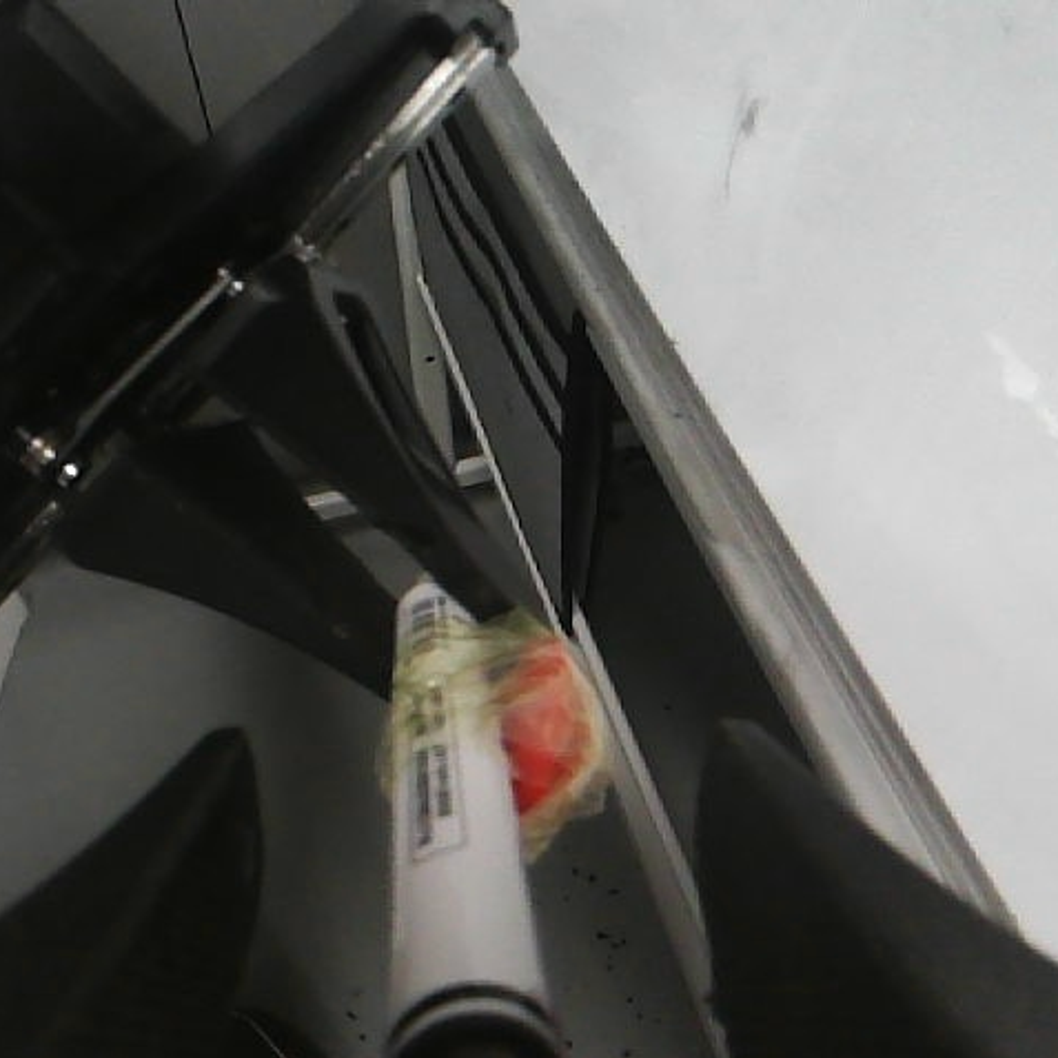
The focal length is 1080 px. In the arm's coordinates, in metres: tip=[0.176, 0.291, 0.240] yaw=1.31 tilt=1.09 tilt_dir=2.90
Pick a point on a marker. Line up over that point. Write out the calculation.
Marker: at (460, 866)
Spot straight below the gripper: (498, 805)
Gap right in the image ≈ -0.003 m
Gap up in the image ≈ -0.008 m
Image right, in the arm's axes = (cos(yaw), sin(yaw)) = (cos(1.31), sin(1.31)) = (0.258, 0.966)
Image up, in the arm's axes = (-sin(yaw), cos(yaw)) = (-0.966, 0.258)
Move = gap right × image right + gap up × image up = -0.003 × (0.258, 0.966) + (-0.008) × (-0.966, 0.258) = (0.007, -0.005) m
Target = tip + move = (0.176, 0.291) + (0.007, -0.005) = (0.183, 0.286) m
Length of the move = √(0.007² + (-0.005)²) = 0.009 m
Lined up before moving (within 0.02 m)? 0.009 < 0.02, so yes
